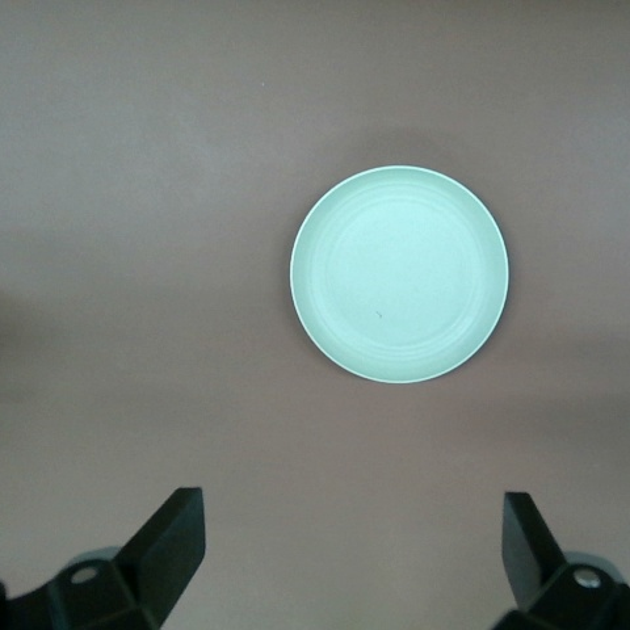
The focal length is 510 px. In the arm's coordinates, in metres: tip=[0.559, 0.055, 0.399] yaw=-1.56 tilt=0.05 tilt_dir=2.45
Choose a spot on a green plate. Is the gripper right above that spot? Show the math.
Green plate: at (398, 269)
Going straight down, the gripper lands at: (390, 315)
Error right in the picture ≈ 0.010 m
Error up in the picture ≈ 0.051 m
Picture right, in the arm's axes = (cos(yaw), sin(yaw)) = (cos(-1.56), sin(-1.56)) = (0.011, -1.000)
Picture up, in the arm's axes = (-sin(yaw), cos(yaw)) = (1.000, 0.011)
Move = error right * picture right + error up * picture up = 0.010 * (0.011, -1.000) + 0.051 * (1.000, 0.011) = (0.051, -0.009) m
New position = tip + move = (0.559, 0.055) + (0.051, -0.009) = (0.610, 0.046) m
Length of the move = sqrt(0.051^2 + (-0.009)^2) = 0.052 m
Lined up (within 0.02 m)? 0.052 >= 0.02, so no
